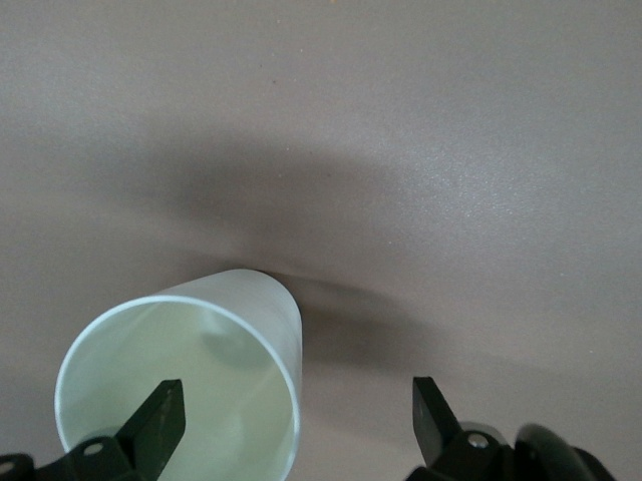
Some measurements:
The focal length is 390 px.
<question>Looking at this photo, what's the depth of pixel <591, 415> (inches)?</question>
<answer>7.4</answer>
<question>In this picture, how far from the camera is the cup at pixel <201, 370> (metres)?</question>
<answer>0.183</answer>
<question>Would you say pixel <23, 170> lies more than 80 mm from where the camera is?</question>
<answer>Yes.</answer>
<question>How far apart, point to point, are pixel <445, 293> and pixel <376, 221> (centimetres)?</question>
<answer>4.8</answer>
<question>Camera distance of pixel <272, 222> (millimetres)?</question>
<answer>186</answer>
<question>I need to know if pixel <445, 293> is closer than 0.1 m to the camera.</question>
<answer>No.</answer>
